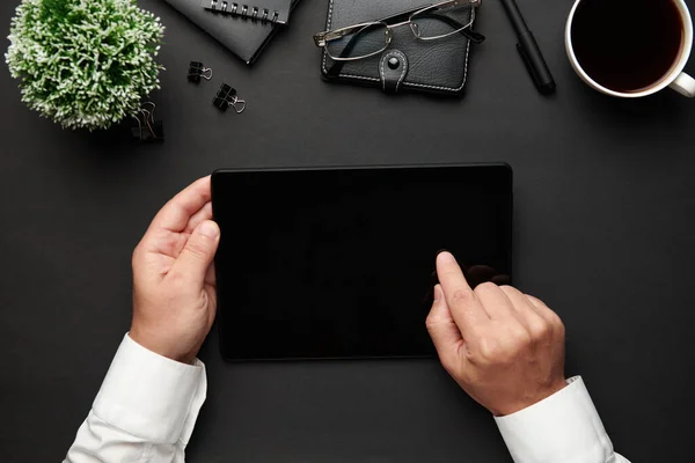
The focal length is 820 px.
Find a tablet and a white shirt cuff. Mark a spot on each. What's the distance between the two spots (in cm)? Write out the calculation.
Tablet: at (349, 255), depth ≈ 68.5 cm
White shirt cuff: at (151, 395), depth ≈ 66.0 cm
Gap across the image ≈ 19.4 cm
Depth gap = 68.5 - 66.0 = 2.5 cm
Straight-line distance = √(gap across the image² + depth gap²) = √(19.4² + 2.5²) = 19.6 cm
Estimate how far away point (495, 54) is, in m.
0.70
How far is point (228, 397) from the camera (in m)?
0.71
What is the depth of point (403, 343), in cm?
69.6
